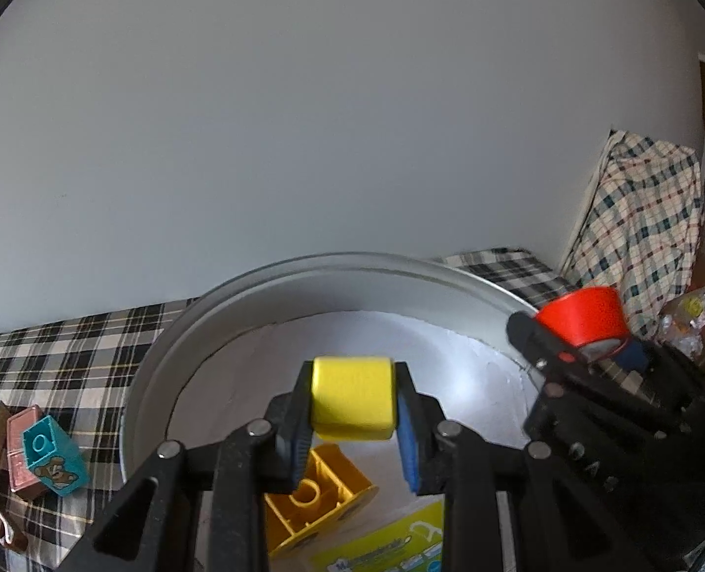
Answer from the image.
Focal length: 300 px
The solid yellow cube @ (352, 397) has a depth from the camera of 10 centimeters.
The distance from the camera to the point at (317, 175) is 28 centimeters.
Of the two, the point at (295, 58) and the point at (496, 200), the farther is the point at (496, 200).
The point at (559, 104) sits 34 centimeters from the camera.
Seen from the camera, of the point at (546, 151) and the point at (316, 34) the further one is the point at (546, 151).
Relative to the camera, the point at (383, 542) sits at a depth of 11 centimeters.
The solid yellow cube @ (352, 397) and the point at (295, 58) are 27 centimeters apart.
